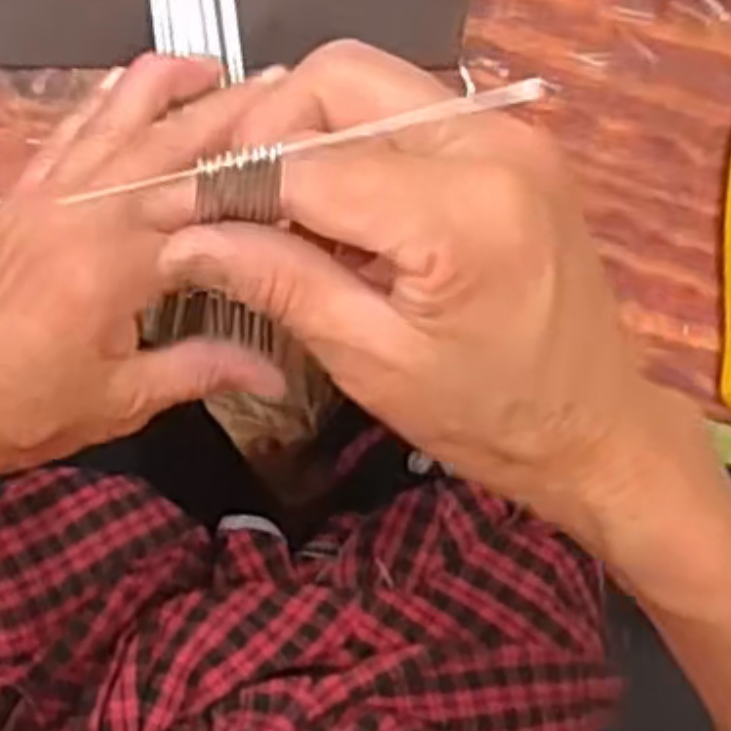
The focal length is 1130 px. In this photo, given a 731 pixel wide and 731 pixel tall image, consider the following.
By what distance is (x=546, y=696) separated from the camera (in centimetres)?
58.3

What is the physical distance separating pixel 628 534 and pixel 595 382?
40 millimetres

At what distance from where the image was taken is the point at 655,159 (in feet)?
1.489

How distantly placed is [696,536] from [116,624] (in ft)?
1.113

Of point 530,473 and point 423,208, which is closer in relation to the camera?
point 423,208

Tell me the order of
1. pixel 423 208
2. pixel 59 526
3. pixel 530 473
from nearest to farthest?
1. pixel 423 208
2. pixel 530 473
3. pixel 59 526

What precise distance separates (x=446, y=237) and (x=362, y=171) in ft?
0.088

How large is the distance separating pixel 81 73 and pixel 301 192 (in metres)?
0.206

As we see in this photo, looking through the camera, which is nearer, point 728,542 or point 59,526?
point 728,542

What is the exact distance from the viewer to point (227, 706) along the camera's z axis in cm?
53.7

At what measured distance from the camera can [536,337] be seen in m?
0.270

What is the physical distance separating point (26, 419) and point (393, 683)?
0.269m

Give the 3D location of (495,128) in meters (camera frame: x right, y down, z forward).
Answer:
(0.030, -0.057, 0.278)

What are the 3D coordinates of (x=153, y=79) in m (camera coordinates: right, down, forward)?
(-0.074, -0.100, 0.391)

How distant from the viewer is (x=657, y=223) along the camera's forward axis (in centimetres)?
45.0

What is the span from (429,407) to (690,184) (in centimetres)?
22.4

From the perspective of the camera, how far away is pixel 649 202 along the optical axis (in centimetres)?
45.0

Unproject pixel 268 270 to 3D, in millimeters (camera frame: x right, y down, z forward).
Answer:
(-24, -23, 278)

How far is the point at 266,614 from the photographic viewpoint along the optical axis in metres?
0.557

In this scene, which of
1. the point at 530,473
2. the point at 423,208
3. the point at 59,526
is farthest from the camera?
the point at 59,526

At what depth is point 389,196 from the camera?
26.5cm

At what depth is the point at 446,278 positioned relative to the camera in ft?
0.862
